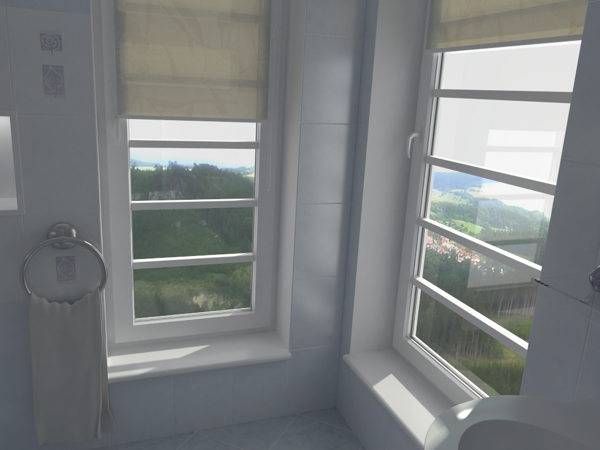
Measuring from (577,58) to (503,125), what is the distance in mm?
312

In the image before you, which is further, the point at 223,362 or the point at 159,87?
the point at 223,362

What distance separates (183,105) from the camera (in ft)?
6.78

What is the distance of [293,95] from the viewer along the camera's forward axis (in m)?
2.13

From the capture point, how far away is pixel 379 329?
2.34 m

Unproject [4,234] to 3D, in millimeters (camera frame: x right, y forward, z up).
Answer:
(-1026, 1807, -34)

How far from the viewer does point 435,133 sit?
2.00 meters

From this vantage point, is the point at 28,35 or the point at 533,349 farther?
the point at 28,35

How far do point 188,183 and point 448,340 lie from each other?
122cm

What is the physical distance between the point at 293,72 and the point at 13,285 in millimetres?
1327

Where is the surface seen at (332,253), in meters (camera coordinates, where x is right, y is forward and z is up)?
(0.14, 2.27, -0.12)

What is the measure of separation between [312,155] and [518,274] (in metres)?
0.92

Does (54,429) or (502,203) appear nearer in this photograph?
(502,203)

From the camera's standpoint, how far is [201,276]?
7.56ft

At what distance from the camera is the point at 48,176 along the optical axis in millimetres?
1808

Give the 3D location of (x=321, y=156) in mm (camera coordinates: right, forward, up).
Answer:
(88, 2136, 281)

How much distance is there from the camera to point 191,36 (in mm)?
2010

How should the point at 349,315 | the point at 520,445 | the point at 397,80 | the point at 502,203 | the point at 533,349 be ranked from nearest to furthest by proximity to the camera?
1. the point at 520,445
2. the point at 533,349
3. the point at 502,203
4. the point at 397,80
5. the point at 349,315

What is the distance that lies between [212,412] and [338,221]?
995mm

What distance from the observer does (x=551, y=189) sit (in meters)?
1.48

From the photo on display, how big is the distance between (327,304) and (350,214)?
42cm

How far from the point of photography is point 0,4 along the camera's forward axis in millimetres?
1637

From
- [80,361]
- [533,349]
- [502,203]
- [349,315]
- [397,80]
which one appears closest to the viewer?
[533,349]
